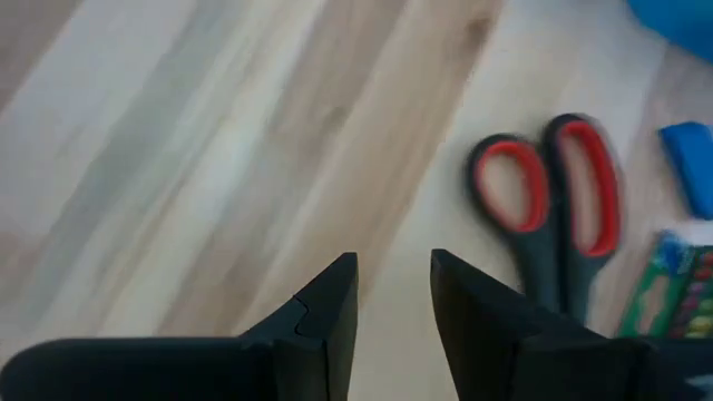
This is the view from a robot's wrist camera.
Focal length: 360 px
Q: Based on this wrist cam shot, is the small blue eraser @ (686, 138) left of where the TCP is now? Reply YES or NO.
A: NO
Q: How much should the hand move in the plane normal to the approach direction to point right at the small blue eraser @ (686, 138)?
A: Right by 16.4 cm / up by 2.3 cm.
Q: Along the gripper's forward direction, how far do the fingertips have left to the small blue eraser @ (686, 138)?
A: Roughly 9.6 cm.
